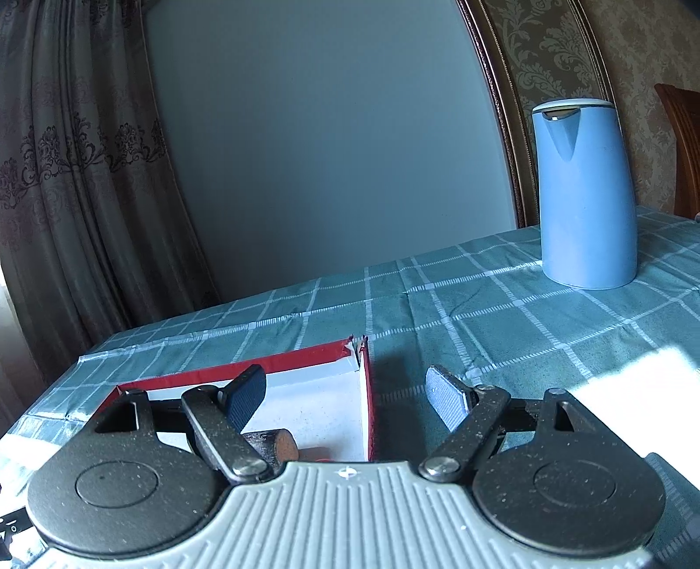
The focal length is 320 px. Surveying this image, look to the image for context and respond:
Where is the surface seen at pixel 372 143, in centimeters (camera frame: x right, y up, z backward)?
(8.4, 47.6, -97.8)

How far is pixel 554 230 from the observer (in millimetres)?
354

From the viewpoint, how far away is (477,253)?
21.31 inches

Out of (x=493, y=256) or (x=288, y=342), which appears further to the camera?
(x=493, y=256)

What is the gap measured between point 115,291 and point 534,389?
1175 millimetres

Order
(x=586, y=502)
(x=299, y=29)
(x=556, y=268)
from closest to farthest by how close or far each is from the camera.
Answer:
(x=586, y=502) < (x=556, y=268) < (x=299, y=29)

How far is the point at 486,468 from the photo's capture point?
0.172 ft

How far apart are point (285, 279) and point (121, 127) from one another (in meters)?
0.946

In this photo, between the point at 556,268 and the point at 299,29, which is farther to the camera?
the point at 299,29

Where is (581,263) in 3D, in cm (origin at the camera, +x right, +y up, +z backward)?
(28.9, 3.5, -32.6)

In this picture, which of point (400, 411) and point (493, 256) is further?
point (493, 256)

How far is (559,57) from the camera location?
23.78 inches

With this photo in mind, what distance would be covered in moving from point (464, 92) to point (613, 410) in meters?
0.961

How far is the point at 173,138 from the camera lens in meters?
1.162

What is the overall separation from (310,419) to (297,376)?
0.060 m

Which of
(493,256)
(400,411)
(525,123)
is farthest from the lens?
(525,123)

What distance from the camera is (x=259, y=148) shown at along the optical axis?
3.586 ft

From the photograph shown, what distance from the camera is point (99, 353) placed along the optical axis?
55.0 centimetres

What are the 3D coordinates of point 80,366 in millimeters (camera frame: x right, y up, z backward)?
(-594, -166, -540)

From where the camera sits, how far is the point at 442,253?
1.925 feet

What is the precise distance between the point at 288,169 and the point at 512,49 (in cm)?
84.9

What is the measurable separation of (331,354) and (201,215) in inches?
47.12

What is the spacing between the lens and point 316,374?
0.319 meters
